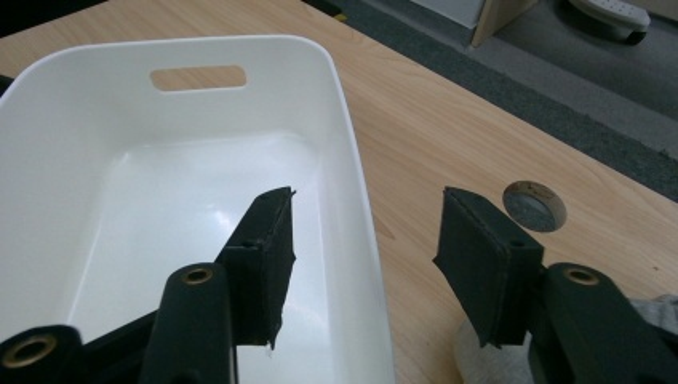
measured depth of the surface at (370, 240) (cm) = 15
measured depth of the surface at (565, 29) (cm) = 151
measured depth of the small round dark disc @ (534, 205) (cm) = 29
measured depth of the surface at (51, 271) (cm) = 22
measured depth of the surface at (120, 312) (cm) = 23
measured depth of the surface at (405, 188) (cm) = 29
